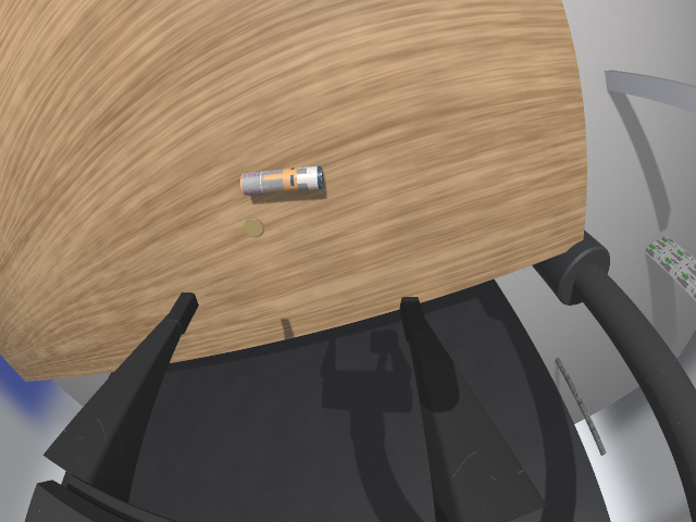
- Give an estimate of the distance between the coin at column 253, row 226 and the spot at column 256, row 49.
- around 152 mm
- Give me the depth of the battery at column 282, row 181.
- around 215 mm
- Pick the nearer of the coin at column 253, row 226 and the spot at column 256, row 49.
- the spot at column 256, row 49
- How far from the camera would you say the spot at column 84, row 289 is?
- around 297 mm
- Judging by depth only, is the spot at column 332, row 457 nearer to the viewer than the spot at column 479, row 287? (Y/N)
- Y
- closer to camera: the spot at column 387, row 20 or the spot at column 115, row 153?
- the spot at column 387, row 20
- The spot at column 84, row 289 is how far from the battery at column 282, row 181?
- around 351 mm
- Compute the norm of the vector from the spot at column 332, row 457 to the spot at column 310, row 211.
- around 505 mm
